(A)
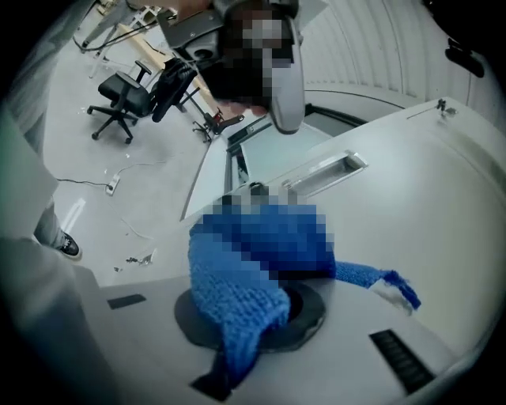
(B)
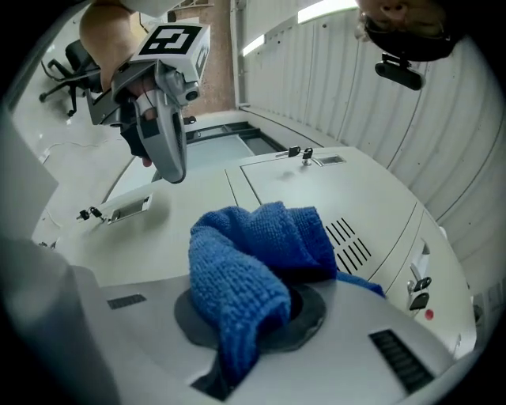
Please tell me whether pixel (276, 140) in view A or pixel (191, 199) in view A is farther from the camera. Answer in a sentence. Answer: As for pixel (276, 140) in view A and pixel (191, 199) in view A, the farther away is pixel (276, 140) in view A.
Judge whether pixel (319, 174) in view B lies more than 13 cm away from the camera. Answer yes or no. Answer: yes
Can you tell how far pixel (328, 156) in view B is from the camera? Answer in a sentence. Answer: Pixel (328, 156) in view B sits 26.5 cm from the camera.
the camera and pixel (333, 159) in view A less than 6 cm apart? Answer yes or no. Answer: no
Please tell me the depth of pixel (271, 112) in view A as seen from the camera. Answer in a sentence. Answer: The distance between the lens and pixel (271, 112) in view A is 9.5 cm.
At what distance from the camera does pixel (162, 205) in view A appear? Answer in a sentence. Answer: The z-distance from the camera to pixel (162, 205) in view A is 106.7 cm.
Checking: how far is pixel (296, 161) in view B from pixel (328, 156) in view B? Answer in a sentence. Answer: The segment joining pixel (296, 161) in view B and pixel (328, 156) in view B has a length of 10.4 cm.
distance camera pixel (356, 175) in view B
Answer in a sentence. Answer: The camera is separated from pixel (356, 175) in view B by 21.9 cm.
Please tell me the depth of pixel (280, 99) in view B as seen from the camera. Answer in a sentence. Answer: Measured from the camera, pixel (280, 99) in view B is 185.8 cm away.
